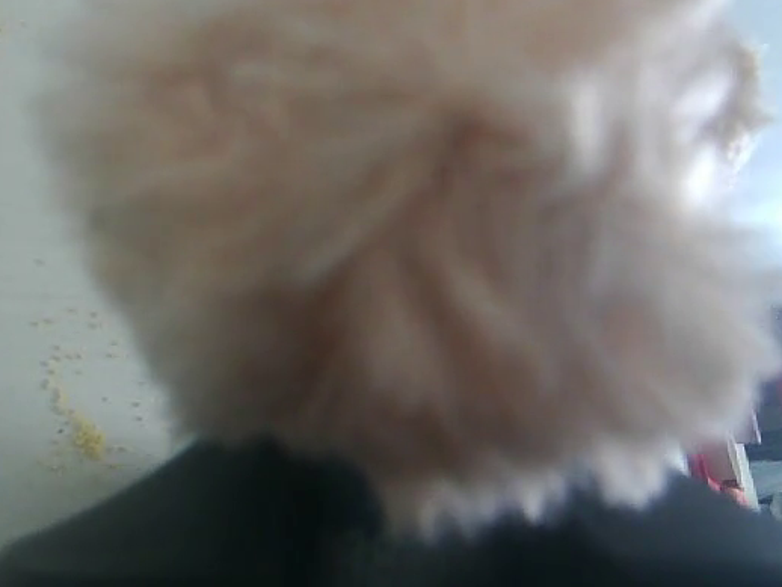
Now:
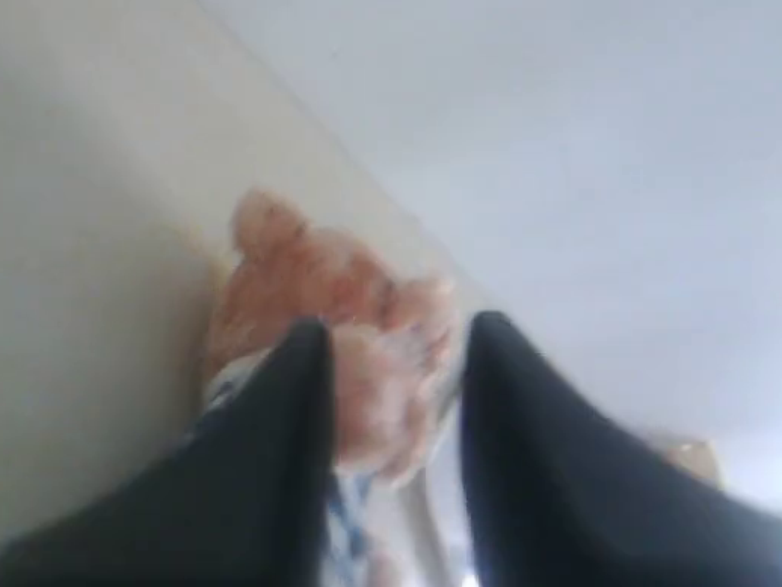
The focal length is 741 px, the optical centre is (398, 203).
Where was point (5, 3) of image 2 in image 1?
out of view
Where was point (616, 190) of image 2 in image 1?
out of view
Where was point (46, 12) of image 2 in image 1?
out of view
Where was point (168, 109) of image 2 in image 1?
out of view
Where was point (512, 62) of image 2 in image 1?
out of view
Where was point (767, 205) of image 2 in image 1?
out of view
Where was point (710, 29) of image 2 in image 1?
out of view
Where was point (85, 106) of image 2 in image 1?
out of view
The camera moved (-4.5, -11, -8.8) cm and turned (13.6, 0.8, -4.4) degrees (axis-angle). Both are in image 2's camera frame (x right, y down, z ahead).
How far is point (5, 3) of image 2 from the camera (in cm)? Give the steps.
Match in image 1: out of view, so can't triangulate
Depth ≈ 30.8 cm
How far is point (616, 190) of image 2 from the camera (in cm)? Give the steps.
Match in image 1: out of view, so can't triangulate
Depth ≈ 63.1 cm
